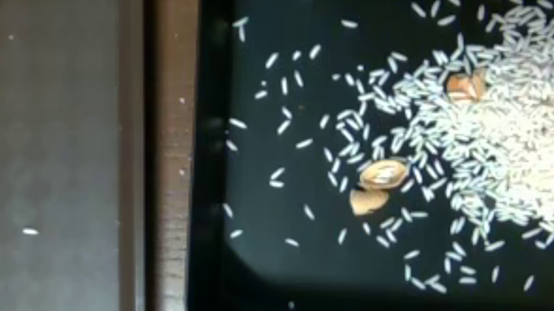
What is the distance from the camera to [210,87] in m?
0.258

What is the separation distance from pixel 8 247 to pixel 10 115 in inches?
2.41

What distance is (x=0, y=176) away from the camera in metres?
0.265

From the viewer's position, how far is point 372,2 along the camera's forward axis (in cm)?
26.0

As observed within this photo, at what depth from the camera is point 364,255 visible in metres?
0.267

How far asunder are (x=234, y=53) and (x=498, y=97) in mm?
107

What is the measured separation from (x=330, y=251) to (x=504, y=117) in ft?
0.285

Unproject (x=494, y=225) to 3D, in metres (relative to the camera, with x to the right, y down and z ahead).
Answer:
(0.087, 0.029, 0.266)

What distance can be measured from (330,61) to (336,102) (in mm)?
17

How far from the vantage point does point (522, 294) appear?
0.268 meters

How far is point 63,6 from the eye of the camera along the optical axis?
0.855ft

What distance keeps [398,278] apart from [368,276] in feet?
0.041

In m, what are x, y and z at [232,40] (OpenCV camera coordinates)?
(-0.020, -0.048, 0.261)

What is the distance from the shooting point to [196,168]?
0.252 m

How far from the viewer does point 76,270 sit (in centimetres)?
26.7

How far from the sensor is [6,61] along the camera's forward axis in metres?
0.262

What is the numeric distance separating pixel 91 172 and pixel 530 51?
0.610 feet

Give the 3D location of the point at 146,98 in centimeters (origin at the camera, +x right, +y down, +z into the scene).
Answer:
(-5.8, -2.5, 26.6)
